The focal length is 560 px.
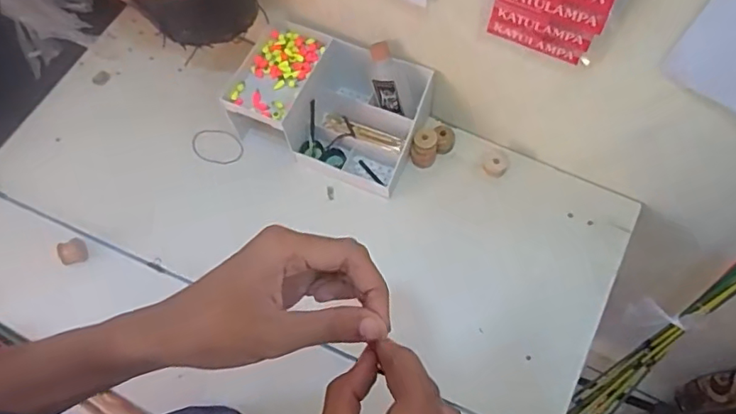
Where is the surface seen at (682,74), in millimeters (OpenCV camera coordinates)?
(287, -120, 499)

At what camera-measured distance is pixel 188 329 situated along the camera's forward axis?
30.3cm

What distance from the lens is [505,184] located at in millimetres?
733

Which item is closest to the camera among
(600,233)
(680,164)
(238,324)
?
(238,324)

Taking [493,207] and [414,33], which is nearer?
[414,33]

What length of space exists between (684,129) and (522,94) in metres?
0.17

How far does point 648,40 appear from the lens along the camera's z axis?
1.613ft

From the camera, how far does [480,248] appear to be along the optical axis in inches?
27.97

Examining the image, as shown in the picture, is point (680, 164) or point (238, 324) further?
point (680, 164)

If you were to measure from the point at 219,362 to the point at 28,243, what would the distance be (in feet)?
1.91

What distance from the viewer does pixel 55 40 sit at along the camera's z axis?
83.9 centimetres

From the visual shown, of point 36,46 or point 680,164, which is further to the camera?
point 36,46

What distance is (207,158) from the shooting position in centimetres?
77.6

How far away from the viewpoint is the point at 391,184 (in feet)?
2.40

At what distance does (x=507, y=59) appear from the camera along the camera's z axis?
602mm

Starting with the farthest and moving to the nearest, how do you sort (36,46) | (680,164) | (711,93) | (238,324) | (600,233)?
(36,46)
(600,233)
(680,164)
(711,93)
(238,324)

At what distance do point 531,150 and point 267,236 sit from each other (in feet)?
1.67

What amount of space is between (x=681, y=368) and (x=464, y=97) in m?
0.73

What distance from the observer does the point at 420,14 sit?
606 millimetres

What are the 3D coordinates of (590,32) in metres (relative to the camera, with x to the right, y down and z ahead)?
(0.201, -0.158, 0.498)

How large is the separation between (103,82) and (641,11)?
72.1cm

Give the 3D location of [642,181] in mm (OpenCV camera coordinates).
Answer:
(336, -31, 672)

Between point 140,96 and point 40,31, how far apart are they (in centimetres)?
18.6
